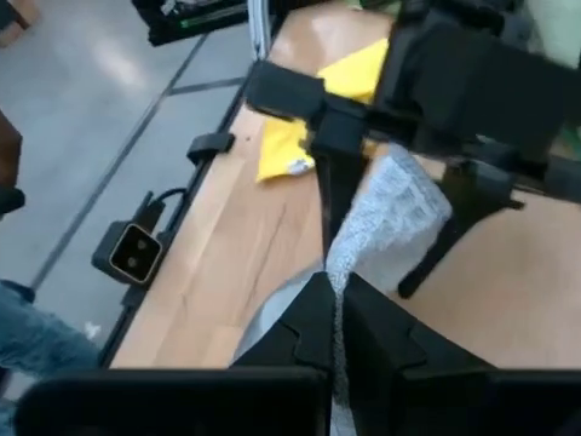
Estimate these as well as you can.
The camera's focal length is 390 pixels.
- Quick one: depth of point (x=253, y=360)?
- 6.0 cm
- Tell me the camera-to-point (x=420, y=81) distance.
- 16.5 cm
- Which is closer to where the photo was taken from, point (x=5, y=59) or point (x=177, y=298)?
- point (x=177, y=298)
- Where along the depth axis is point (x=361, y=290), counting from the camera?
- 9.1 cm
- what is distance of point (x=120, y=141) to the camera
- 237.2 cm
